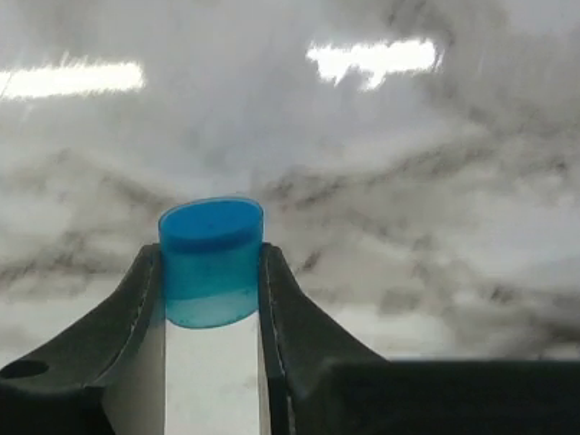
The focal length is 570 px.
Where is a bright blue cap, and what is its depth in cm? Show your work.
Position in the image: (209, 238)
Opposite edges: (210, 199), (210, 327)
Size in pixels = 327 - 199 = 128 px
Physical size ≈ 3.2 cm
Depth = focal length · physical size / size in pixels = 570 · 3.2 / 128 = 14.2 cm
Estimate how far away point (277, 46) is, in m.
0.155
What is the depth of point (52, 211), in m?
0.188
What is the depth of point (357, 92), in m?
0.163
